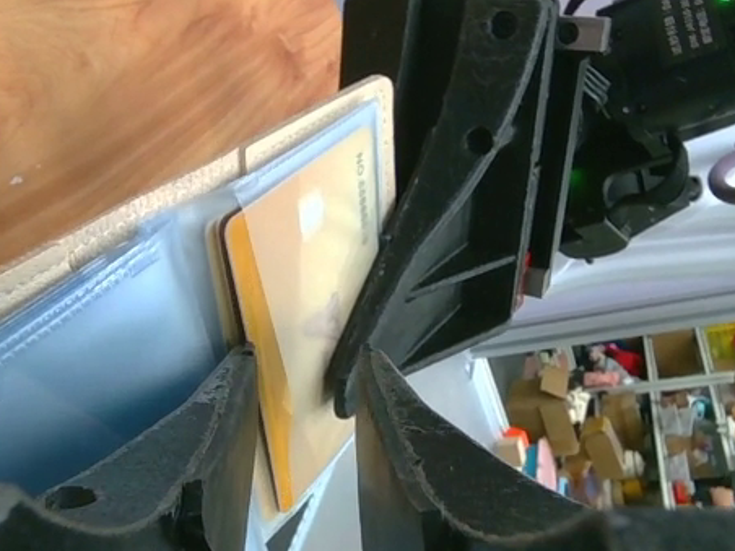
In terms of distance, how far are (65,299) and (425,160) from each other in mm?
115

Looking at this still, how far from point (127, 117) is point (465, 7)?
0.231 metres

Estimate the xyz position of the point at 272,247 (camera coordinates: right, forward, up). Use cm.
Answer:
(-2.0, 14.6, 0.6)

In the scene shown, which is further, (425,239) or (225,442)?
(425,239)

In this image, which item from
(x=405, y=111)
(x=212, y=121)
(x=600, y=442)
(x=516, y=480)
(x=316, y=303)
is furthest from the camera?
(x=600, y=442)

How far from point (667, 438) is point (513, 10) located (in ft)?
17.671

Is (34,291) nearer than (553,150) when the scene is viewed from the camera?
Yes

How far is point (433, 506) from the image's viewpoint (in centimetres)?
6.9

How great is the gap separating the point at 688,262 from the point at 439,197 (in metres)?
0.350

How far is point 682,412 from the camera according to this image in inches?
201.17

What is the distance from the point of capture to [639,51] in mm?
259

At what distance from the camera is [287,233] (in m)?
0.150

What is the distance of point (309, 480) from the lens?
181 millimetres

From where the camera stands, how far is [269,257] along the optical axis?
14.6cm

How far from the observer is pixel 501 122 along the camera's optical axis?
0.191 meters

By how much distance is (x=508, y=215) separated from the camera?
214mm

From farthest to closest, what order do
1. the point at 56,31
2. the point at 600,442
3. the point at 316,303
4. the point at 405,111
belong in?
the point at 600,442, the point at 56,31, the point at 405,111, the point at 316,303

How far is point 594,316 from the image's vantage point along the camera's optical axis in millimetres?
827

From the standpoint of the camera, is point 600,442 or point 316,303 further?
point 600,442

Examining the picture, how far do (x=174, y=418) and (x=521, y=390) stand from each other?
4.685 metres

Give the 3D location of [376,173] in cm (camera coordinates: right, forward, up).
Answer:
(0.2, 17.8, 2.6)

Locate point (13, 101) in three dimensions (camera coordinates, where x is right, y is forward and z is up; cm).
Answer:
(-15.6, 29.7, 7.7)

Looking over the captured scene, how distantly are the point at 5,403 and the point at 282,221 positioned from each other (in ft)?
0.224
